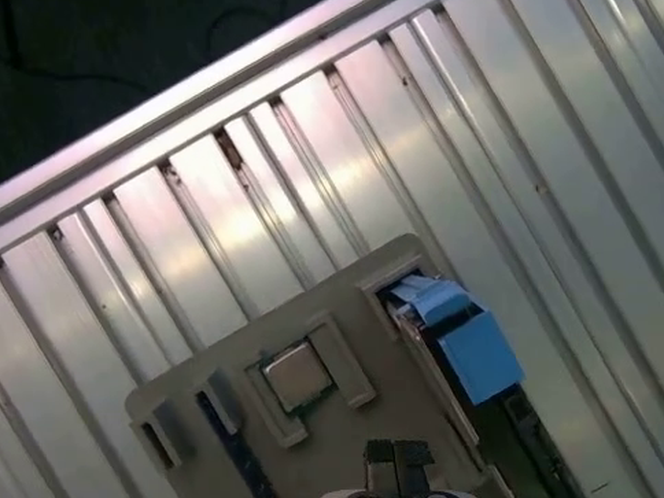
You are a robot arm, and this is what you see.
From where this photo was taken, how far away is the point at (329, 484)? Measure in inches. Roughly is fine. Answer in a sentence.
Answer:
Measured from the camera, the point at (329, 484) is 13 inches away.
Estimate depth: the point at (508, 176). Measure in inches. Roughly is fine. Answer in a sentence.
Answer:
From where the picture was taken, the point at (508, 176) is about 14 inches away.
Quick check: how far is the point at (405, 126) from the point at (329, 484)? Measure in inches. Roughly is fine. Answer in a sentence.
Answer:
The point at (405, 126) and the point at (329, 484) sit about 9 inches from each other.
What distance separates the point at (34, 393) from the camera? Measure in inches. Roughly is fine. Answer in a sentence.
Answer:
The camera sees the point at (34, 393) at a depth of 14 inches.
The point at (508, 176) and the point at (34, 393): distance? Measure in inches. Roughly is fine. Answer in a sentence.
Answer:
In the real scene, the point at (508, 176) and the point at (34, 393) are separated by 13 inches, point to point.
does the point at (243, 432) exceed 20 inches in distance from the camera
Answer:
no
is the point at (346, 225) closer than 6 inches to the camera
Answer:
no
